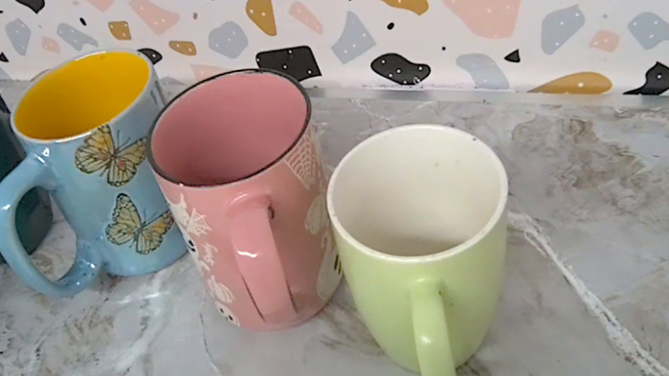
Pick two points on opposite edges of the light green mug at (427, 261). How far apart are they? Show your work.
True span ≈ 7.1 cm
Endpoints: (340, 259), (503, 263)
Apparent span = √((503 - 340)² + (263 - 259)²) = 163 px
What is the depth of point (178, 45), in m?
0.590
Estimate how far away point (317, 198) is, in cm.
33.4
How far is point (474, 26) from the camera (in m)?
0.499
